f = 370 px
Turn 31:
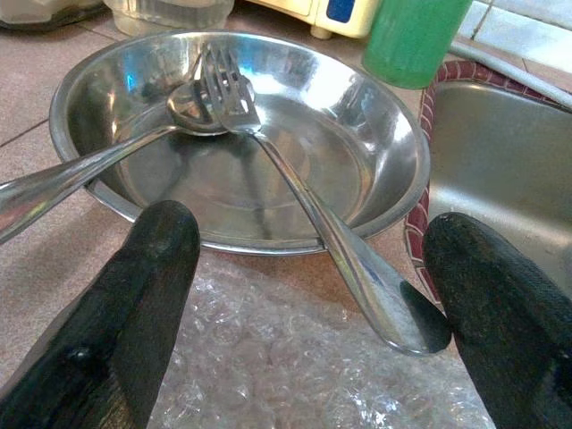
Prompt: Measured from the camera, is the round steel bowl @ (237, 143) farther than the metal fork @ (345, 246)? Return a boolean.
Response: True

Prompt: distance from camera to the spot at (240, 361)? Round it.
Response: About 4 inches

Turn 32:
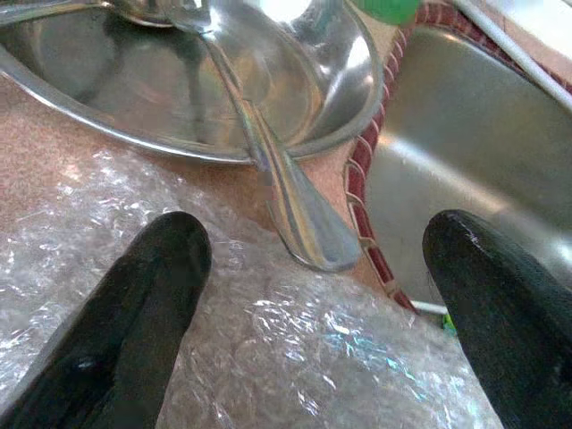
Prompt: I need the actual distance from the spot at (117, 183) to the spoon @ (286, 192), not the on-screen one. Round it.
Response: About 2 inches

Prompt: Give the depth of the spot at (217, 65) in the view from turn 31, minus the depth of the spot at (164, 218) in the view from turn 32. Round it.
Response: 4 inches

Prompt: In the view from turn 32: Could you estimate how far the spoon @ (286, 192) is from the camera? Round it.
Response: About 4 inches

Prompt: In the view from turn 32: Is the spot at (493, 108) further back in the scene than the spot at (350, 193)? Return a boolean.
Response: True

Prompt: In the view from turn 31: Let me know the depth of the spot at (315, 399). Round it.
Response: About 4 inches

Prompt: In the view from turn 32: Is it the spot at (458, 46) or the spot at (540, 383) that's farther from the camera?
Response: The spot at (458, 46)

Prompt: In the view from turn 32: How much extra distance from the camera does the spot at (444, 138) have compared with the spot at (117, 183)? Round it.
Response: About 12 inches

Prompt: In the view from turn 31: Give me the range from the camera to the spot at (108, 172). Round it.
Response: About 5 inches

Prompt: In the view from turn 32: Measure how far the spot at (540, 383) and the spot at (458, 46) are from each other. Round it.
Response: About 14 inches

